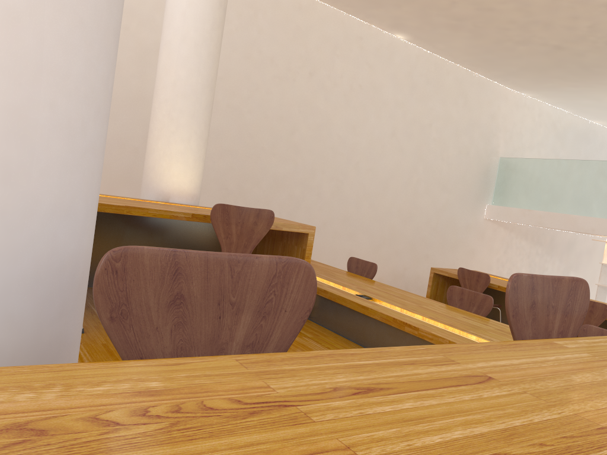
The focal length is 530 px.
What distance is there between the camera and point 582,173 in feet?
23.6

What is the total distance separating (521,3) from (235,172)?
348 centimetres

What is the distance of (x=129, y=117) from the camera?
5.13 meters

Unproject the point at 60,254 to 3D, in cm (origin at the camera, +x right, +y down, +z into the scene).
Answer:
(-40, 4, 87)

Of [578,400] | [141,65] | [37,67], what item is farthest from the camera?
[141,65]

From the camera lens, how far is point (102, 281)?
75 cm

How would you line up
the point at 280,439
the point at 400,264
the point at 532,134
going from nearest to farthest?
the point at 280,439 → the point at 400,264 → the point at 532,134

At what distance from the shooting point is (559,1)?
526 centimetres

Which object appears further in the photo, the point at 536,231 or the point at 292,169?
the point at 536,231

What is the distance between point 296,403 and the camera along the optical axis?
20.2 inches

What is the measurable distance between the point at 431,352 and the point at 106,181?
15.9ft

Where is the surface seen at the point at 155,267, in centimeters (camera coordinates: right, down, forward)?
(-23, 6, 80)

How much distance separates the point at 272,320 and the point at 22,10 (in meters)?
0.61

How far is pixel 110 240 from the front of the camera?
3426 millimetres

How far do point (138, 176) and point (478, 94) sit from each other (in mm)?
5196

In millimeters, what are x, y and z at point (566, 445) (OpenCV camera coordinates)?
(256, 212, 512)

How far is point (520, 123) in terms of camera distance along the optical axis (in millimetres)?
8491

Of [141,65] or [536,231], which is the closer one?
[141,65]

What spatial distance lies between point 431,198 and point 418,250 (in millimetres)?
770

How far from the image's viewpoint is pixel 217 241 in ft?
12.6

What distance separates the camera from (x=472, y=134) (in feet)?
25.9

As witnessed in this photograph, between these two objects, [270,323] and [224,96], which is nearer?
[270,323]

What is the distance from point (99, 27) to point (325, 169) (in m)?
5.68
